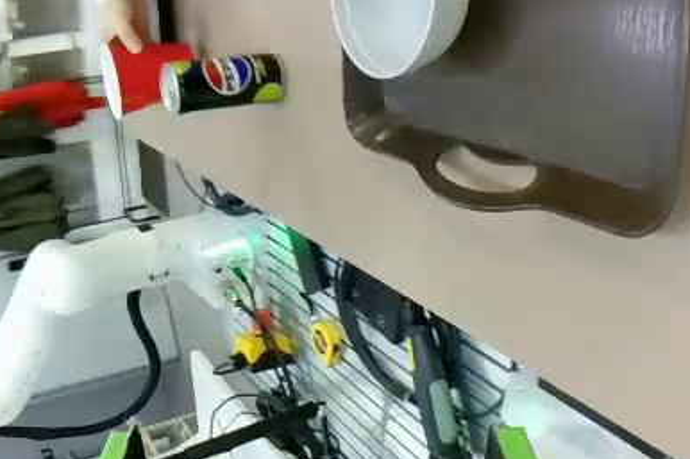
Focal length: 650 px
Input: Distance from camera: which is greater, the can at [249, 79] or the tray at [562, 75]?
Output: the can
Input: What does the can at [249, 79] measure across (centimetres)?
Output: 4.8 centimetres
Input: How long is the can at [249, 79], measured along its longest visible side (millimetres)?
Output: 122 millimetres
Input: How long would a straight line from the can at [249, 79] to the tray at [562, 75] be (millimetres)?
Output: 346 millimetres
